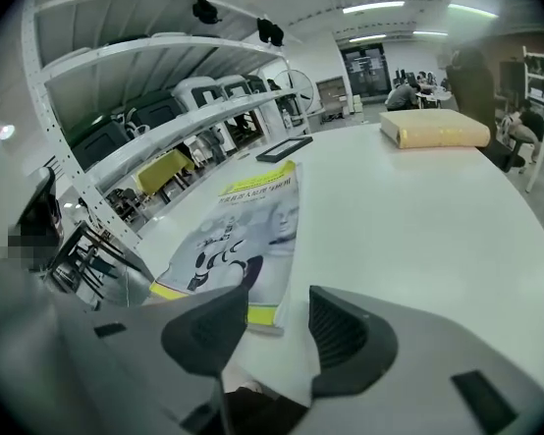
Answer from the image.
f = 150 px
please estimate depth for the spot at pixel (392,172)
Report lengths in millimeters.
Approximately 175 millimetres

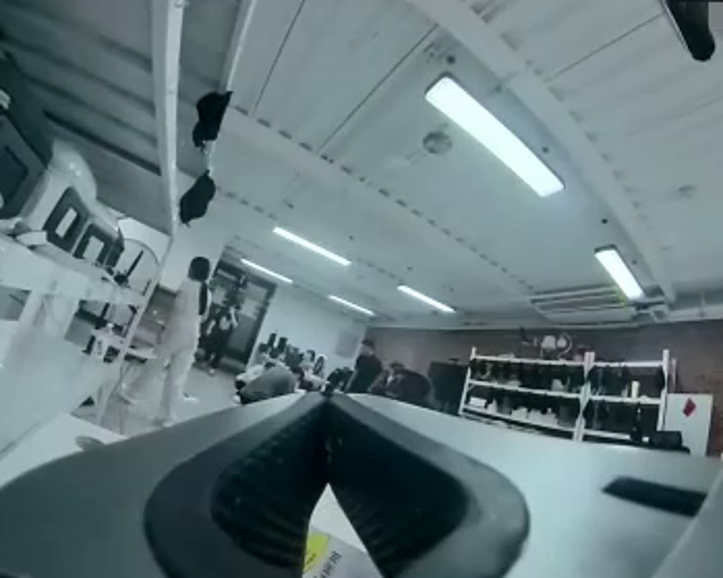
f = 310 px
please estimate depth for the spot at pixel (496,324)
Report lengths in millimeters.
Approximately 5165 millimetres

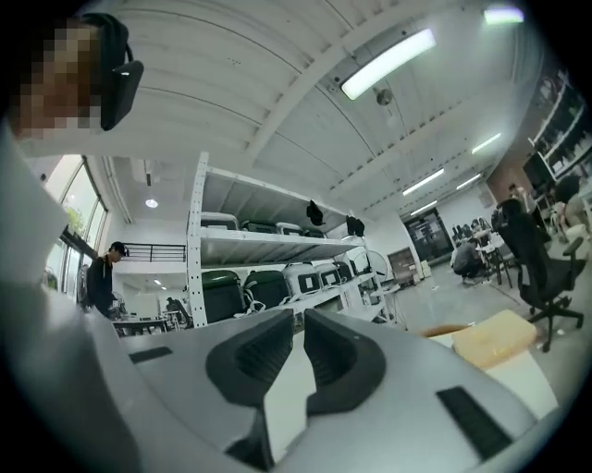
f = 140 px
please estimate depth for the spot at pixel (256,224)
Report lengths in millimeters.
Approximately 950 millimetres

